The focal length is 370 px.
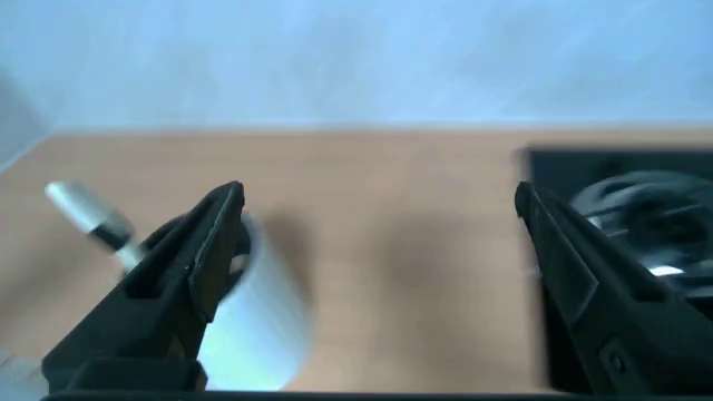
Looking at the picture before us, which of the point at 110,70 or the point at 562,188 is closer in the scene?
the point at 562,188

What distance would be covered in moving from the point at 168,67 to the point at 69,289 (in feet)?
1.650

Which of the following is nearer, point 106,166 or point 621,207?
point 621,207

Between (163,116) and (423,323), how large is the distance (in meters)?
0.843

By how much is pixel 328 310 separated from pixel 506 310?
0.791ft

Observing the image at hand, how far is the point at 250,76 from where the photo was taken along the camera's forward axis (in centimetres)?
78.9

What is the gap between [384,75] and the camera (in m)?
0.713

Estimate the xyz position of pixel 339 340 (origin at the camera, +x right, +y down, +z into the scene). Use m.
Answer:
(-0.020, 0.190, 0.485)

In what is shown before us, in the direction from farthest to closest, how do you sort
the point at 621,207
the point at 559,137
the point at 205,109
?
the point at 205,109, the point at 559,137, the point at 621,207

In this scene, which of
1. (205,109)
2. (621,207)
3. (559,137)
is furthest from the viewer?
(205,109)

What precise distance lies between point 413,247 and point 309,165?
313mm

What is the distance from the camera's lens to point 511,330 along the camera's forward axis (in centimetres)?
45.1

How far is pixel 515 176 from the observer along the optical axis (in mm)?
631

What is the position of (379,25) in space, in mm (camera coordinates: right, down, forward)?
(45, -310, 647)

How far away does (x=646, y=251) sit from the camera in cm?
47.7

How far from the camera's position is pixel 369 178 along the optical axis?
70.3cm

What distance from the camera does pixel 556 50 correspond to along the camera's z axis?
2.007 feet

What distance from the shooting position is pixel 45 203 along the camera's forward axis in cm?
87.8

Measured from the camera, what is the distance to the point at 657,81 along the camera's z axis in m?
0.611

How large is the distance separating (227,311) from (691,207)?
2.023 feet

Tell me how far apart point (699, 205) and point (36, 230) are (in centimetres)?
124.5

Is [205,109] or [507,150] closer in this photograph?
[507,150]

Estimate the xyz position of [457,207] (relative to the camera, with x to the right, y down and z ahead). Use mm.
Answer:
(173, 15, 611)
